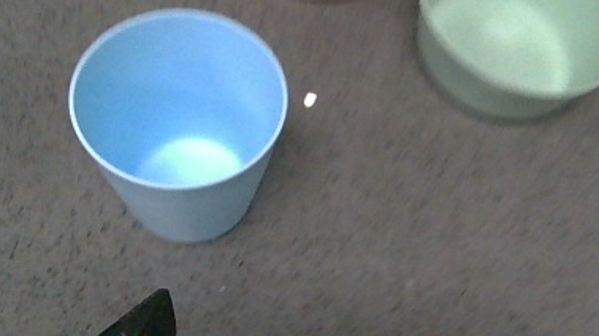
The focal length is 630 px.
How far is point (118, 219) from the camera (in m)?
0.285
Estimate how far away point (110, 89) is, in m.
0.241
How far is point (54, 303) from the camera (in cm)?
26.3
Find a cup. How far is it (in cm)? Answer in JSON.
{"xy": [178, 99], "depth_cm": 27.6}
